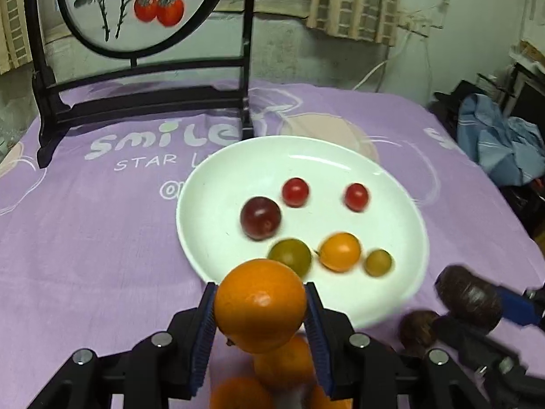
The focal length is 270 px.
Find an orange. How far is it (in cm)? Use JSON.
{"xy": [260, 299], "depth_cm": 9.3}
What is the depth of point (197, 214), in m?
0.259
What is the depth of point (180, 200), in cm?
24.9
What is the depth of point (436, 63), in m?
0.910
